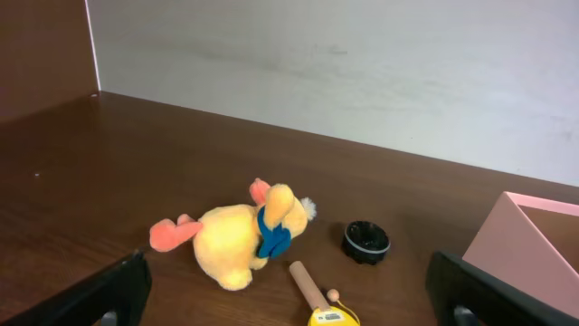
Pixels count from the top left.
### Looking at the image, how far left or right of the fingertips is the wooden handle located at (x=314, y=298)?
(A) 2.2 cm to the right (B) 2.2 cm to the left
A

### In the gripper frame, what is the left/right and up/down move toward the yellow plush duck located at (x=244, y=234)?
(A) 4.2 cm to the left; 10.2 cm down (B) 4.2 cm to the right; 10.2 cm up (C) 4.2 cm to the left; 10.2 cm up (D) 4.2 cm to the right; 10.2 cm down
A

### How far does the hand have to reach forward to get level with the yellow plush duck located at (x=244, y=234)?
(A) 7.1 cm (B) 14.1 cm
B

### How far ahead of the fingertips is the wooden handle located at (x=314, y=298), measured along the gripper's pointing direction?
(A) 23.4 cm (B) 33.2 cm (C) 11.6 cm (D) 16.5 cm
C

